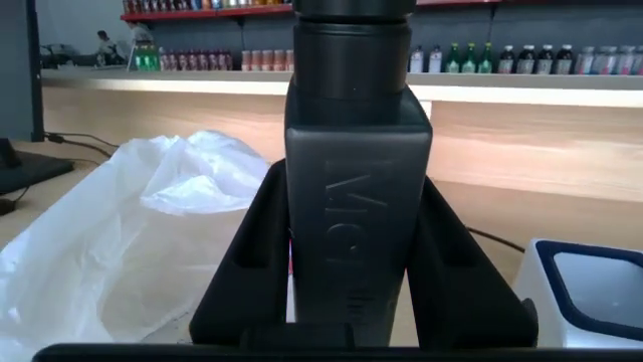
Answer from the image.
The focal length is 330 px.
Input: Check whether the spot at column 488, row 298 lies at a greater depth than the bag near column 132, row 241.
Output: nope
Input: Say how far the bottle near column 358, row 201 is from the white box scanner near column 593, row 292.
Output: approximately 29.1 centimetres
Input: Which one is farther, camera-wise: the spot at column 213, row 201 or the bottle near column 358, row 201?
Output: the spot at column 213, row 201
